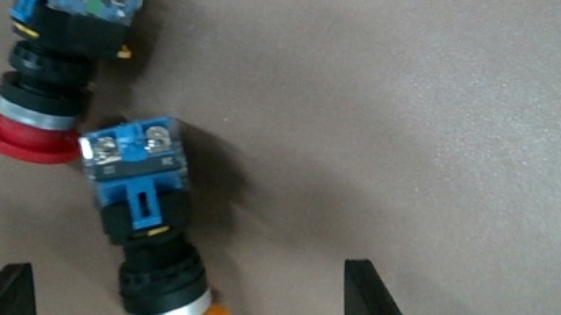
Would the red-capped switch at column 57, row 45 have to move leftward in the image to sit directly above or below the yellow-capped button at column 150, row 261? No.
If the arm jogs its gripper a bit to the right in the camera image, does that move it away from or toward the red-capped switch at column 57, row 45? Away from.
